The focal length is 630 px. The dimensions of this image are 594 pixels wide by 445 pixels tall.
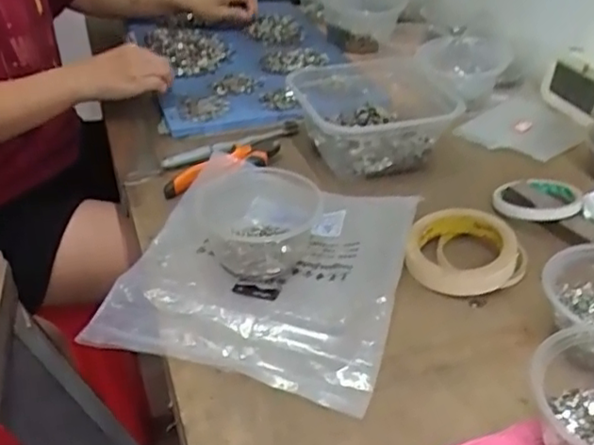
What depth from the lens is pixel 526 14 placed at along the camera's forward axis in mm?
1088

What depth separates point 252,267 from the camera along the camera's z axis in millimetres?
559

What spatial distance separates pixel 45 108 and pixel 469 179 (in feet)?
1.660

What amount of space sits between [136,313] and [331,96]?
41.7cm

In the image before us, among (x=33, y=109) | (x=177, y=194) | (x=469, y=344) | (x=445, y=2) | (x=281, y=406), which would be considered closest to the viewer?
(x=281, y=406)

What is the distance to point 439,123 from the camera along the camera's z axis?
69.2 cm

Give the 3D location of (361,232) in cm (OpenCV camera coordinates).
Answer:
(6.2, 0.9, 59.9)

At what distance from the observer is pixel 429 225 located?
603 millimetres

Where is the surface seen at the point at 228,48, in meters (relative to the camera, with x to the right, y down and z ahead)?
(-0.103, -0.261, 0.942)

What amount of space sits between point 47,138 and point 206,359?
1.455ft

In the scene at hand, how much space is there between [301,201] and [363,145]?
0.409ft

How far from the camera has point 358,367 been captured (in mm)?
479

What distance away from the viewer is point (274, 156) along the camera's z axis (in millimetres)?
725

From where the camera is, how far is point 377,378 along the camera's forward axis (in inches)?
18.61

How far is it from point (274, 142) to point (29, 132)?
0.979 feet

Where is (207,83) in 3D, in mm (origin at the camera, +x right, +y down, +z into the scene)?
(-128, -200, 902)

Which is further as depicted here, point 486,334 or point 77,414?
point 77,414

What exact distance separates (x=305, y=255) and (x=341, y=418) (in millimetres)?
176

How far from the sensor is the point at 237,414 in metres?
0.451

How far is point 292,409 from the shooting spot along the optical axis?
0.450 metres

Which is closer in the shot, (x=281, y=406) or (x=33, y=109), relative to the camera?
(x=281, y=406)

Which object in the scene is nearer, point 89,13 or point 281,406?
point 281,406

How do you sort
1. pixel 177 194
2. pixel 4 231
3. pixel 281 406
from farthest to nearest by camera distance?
pixel 4 231 > pixel 177 194 > pixel 281 406
